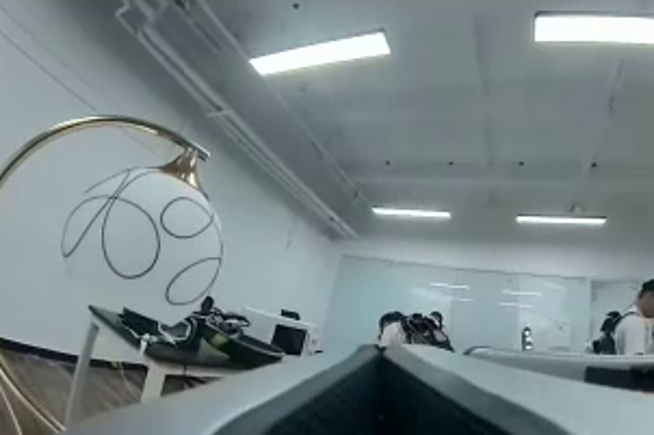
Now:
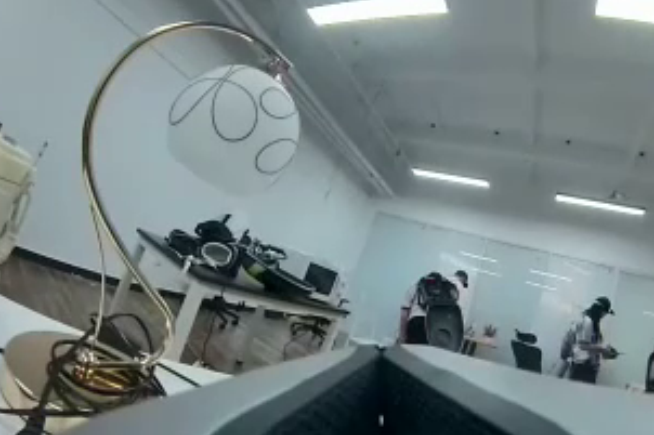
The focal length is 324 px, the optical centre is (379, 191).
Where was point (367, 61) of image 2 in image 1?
[315, 106]
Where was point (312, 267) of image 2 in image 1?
[279, 329]
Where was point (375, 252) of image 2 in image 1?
[344, 296]
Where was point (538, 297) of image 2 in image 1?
[515, 316]
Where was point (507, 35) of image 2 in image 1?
[451, 69]
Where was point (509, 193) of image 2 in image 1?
[471, 220]
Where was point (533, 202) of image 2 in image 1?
[496, 226]
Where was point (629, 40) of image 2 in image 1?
[568, 60]
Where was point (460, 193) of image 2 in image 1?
[422, 227]
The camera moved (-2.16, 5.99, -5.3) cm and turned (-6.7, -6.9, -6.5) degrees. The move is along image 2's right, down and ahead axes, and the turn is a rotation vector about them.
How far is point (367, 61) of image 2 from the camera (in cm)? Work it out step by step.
Same point in image 1: (315, 106)
Lens distortion: small
With the camera's turn undone = (315, 106) rotated by (6.7, 6.9, 6.5) degrees = (365, 61)
Shift in x = 365 - 367 = -2 px, too small to triangulate
Estimated depth: about 415.8 cm
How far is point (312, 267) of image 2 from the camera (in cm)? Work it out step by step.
Same point in image 1: (279, 329)
Lens distortion: too large to triangulate
Estimated depth: about 187.0 cm
